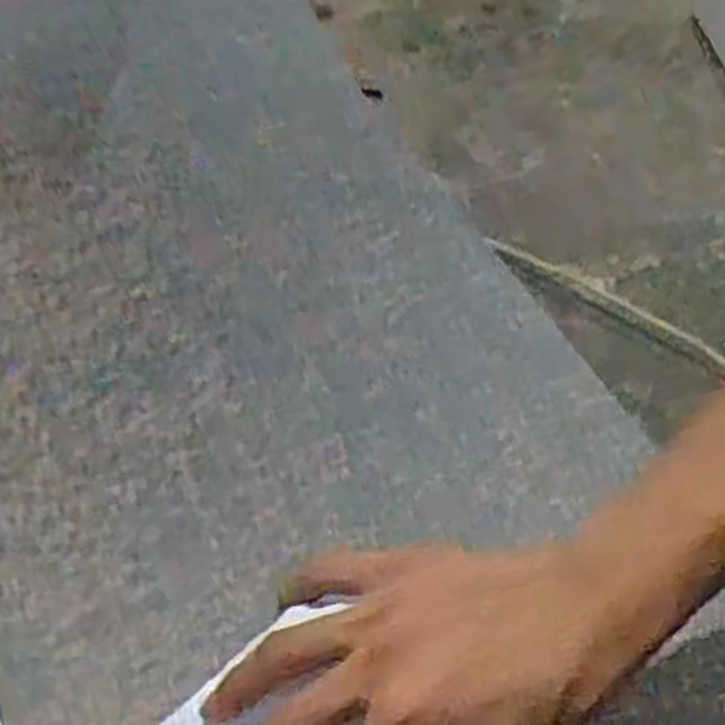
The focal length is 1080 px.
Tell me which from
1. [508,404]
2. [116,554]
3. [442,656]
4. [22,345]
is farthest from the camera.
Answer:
[22,345]

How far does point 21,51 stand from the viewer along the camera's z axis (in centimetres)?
78.1

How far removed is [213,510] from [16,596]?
0.318 feet

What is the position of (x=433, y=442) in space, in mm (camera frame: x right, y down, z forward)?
(37, 42, 558)

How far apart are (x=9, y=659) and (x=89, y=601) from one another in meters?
0.042

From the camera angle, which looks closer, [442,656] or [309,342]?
[442,656]

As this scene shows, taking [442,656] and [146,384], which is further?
[146,384]

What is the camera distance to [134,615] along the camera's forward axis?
19.50 inches

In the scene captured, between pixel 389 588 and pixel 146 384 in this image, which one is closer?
pixel 389 588

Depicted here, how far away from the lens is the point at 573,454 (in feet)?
1.769

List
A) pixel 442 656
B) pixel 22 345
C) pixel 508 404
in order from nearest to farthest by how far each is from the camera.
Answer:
pixel 442 656 < pixel 508 404 < pixel 22 345

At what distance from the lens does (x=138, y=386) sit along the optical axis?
594 millimetres

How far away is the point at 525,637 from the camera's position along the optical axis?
35.5 centimetres

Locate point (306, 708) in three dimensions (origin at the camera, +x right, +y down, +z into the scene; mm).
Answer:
(-20, 123, 375)

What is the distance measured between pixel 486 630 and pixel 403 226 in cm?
38.1

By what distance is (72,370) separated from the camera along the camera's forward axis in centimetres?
61.0

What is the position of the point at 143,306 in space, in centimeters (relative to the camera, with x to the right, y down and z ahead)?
(-12.2, -3.0, 63.6)

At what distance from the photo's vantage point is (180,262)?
66.3 cm

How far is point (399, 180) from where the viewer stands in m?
0.733

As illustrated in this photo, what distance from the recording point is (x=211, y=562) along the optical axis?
0.513 metres

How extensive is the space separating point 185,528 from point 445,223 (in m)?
0.280

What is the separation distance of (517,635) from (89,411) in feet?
1.009
